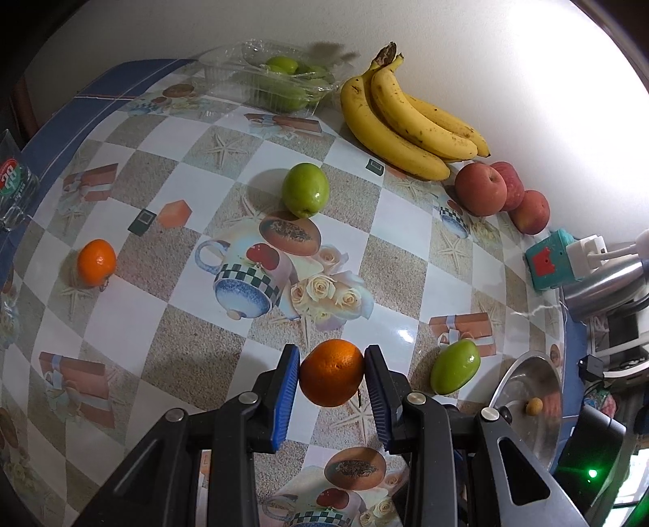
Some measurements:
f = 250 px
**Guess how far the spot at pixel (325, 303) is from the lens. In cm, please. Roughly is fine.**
19 cm.

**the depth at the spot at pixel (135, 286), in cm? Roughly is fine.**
15 cm.

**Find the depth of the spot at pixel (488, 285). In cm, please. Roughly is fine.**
26 cm.

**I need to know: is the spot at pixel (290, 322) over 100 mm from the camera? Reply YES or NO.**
YES.

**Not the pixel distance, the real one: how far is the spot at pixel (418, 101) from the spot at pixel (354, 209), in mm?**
187 mm.

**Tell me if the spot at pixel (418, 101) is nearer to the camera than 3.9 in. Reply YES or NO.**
NO.

